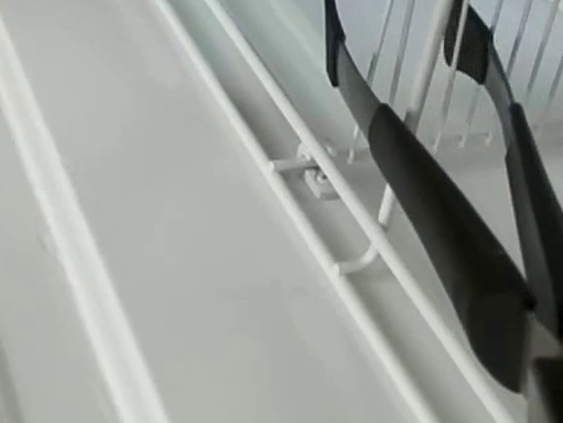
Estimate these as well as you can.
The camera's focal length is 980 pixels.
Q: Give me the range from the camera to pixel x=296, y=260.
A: 35.3 centimeters
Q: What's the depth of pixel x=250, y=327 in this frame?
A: 32.4 centimeters
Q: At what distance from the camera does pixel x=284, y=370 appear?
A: 31.0 centimeters
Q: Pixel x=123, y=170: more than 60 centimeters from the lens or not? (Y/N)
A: N
